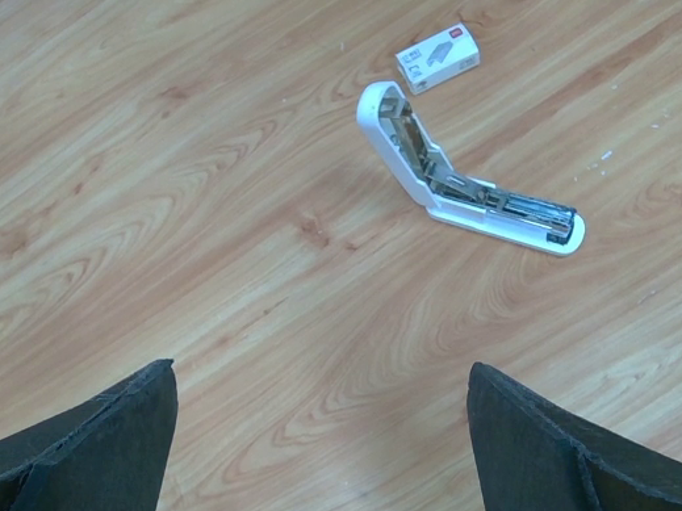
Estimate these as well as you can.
The small white staple box: how wide? (Unit: millimeters) Roughly is fine. Number only.
Answer:
33
How long is the small white staple box from one end to the other? (Unit: millimeters) Roughly is fine. Number only.
Answer:
56
